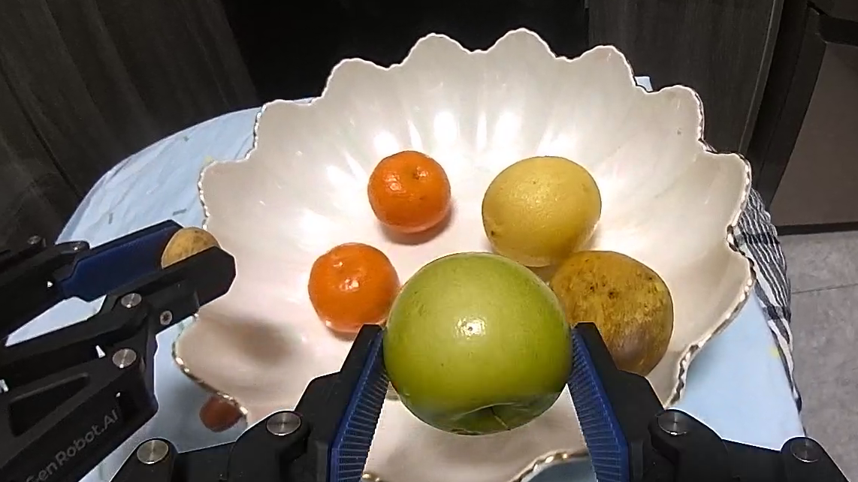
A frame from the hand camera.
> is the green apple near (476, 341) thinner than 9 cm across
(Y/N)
Y
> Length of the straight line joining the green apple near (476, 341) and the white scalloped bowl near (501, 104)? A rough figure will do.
24 cm
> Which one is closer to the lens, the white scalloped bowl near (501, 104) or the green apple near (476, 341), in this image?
the green apple
